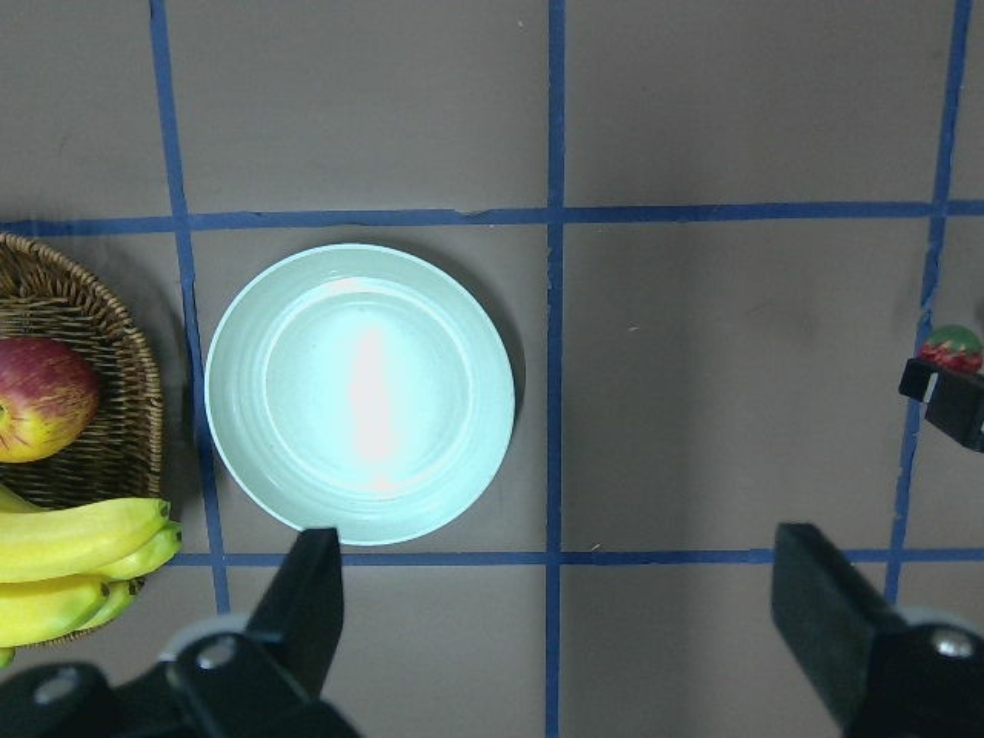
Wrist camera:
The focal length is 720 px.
Distance from the fingertips to the plate near [360, 392]: 33 centimetres.
